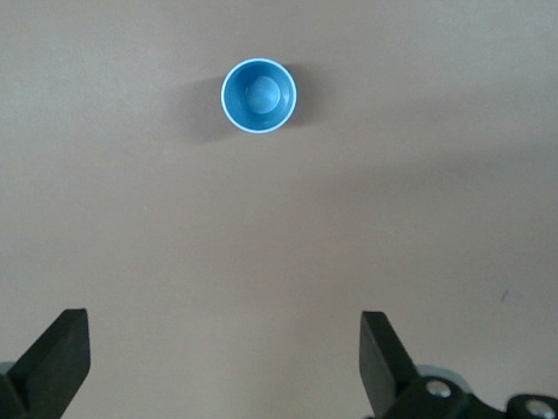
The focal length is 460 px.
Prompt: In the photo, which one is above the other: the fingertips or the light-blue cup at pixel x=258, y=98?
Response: The light-blue cup at pixel x=258, y=98.

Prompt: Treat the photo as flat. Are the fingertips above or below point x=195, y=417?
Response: Above.

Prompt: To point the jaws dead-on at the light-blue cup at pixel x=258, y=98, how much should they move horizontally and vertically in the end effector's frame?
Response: 0.6 inches to the right / 4.3 inches up.

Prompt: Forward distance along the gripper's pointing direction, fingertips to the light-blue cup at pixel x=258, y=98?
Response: 16.6 inches.

